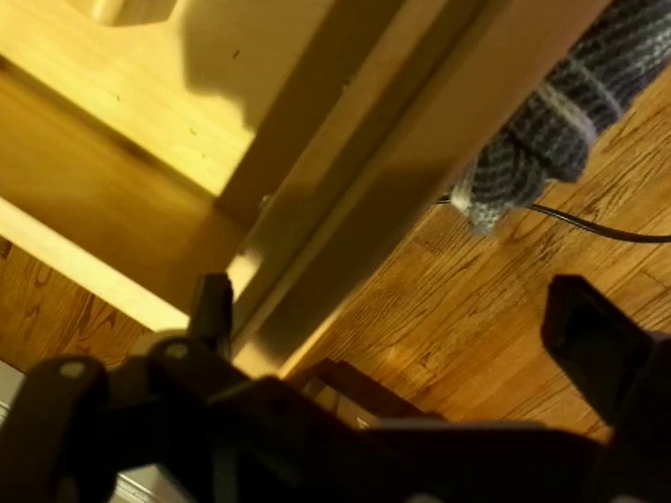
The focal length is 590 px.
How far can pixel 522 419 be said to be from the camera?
4.305ft

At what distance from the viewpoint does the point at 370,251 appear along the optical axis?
0.156 meters

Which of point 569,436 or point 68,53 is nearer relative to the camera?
point 569,436

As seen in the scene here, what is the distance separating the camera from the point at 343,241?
6.15 inches

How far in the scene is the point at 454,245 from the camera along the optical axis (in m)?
1.118

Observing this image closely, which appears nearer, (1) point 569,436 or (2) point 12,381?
(1) point 569,436

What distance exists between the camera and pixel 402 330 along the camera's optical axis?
1237mm

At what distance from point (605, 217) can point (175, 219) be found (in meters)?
0.985

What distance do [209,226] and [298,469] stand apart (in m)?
0.177

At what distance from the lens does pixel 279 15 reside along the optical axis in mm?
209

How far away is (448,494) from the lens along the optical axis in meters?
0.074

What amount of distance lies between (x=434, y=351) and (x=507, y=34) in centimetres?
117.1

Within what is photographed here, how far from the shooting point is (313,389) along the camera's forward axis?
4.058 ft

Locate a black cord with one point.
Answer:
(630, 237)

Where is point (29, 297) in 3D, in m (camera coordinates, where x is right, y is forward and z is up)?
(-0.685, 1.255, -0.103)

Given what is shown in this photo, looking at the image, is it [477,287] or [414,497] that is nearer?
[414,497]

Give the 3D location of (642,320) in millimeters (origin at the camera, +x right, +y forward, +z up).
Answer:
(569, 1152, -129)

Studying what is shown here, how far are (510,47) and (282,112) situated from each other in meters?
0.117
